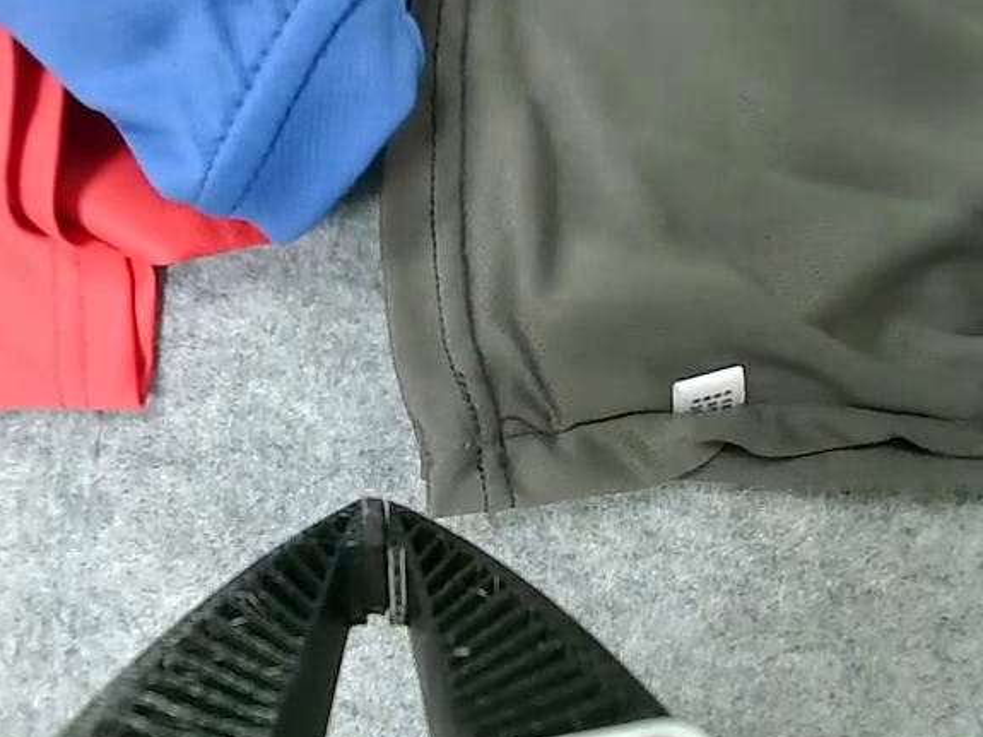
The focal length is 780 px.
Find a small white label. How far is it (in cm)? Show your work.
Position in the image: (710, 389)
Edges: (670, 396), (746, 384)
Size in pixels = √((746 - 670)² + (396 - 384)²) = 77 px
Actual size ≈ 1.8 cm
Distance = focal length · actual size / size in pixels = 780 · 1.8 / 77 = 18.2 cm
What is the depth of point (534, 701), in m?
0.085
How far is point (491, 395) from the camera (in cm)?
18.7
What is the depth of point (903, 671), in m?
0.196
